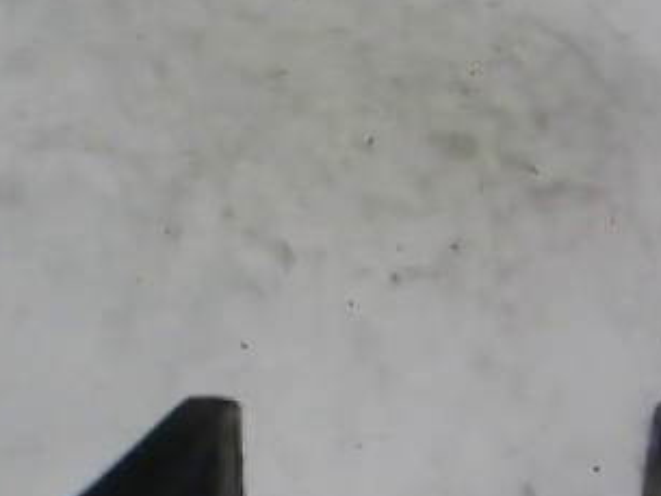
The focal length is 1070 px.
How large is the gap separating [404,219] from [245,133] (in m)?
0.061

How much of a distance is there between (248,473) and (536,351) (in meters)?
0.121

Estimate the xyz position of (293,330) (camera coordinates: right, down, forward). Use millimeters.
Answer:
(-11, 24, 319)

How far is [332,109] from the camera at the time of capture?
1.213 feet

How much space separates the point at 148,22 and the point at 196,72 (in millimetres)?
22

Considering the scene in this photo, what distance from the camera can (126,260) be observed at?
0.990 ft

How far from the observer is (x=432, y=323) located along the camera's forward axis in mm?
347

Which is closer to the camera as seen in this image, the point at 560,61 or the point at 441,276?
the point at 441,276

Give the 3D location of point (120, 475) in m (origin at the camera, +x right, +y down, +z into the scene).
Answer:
(-0.018, 0.020, 0.099)

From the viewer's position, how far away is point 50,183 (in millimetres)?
301

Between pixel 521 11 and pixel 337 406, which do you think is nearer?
pixel 337 406

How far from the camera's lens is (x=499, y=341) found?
0.360 meters

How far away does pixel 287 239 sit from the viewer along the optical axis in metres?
0.333

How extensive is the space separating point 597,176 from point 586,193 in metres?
0.013

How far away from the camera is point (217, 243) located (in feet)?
1.049

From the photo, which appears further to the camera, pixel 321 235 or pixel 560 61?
pixel 560 61

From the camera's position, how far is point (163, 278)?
12.01 inches

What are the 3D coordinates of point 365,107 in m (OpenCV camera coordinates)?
(0.012, -0.050, 0.379)

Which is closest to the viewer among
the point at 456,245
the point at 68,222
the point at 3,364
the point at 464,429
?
the point at 3,364

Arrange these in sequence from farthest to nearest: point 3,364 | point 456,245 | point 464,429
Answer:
point 456,245, point 464,429, point 3,364

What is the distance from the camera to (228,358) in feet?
0.995

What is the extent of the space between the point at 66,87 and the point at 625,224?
22.6 cm

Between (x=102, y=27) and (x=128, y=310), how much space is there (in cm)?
9.6
